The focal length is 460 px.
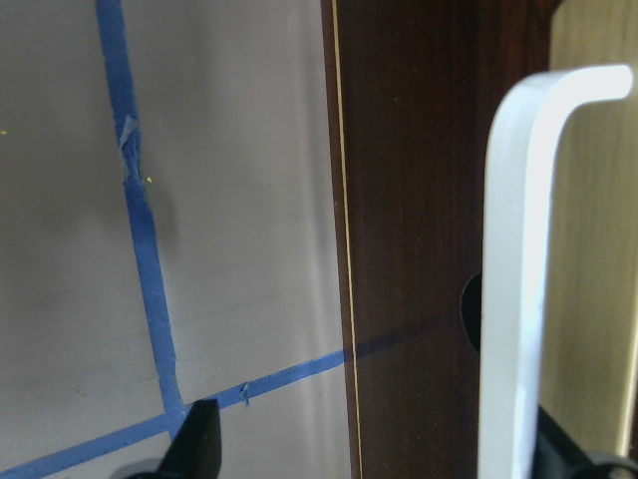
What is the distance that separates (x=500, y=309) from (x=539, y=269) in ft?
0.058

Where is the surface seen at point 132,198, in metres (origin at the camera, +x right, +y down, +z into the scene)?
(-0.084, -0.019, 0.205)

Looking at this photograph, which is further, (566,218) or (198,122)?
(198,122)

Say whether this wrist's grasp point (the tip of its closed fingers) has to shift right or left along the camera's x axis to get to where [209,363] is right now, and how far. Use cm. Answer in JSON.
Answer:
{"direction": "left", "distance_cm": 7.0}

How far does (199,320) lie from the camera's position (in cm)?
23.2

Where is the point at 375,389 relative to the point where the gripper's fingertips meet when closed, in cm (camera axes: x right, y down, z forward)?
(1.7, 2.4, 9.5)

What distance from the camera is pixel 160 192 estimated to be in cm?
21.0

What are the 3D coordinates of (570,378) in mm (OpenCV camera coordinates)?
(73, 40, 136)

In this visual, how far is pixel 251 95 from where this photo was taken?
223 mm

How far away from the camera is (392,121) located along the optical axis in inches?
7.75

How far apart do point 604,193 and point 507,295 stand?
3.5 centimetres

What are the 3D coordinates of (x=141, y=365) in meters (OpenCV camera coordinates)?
(-0.086, 0.059, 0.221)

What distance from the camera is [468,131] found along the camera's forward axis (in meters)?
0.162

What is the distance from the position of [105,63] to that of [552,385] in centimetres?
20.4

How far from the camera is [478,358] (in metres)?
0.179

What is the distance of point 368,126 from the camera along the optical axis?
21.3 centimetres

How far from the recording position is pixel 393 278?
21.9cm

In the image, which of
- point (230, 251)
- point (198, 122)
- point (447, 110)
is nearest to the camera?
point (447, 110)

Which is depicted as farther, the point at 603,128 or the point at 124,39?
the point at 124,39

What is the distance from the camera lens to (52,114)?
18.4cm

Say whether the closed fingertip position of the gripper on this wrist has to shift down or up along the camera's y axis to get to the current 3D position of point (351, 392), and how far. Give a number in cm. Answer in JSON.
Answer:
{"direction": "down", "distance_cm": 3.5}

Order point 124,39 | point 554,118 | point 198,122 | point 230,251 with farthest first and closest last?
point 230,251, point 198,122, point 124,39, point 554,118

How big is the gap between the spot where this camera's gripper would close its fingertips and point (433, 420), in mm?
71

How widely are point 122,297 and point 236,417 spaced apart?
0.094 metres

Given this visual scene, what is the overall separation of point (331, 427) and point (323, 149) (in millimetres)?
170

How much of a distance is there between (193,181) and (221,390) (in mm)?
111

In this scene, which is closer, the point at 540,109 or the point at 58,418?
the point at 540,109
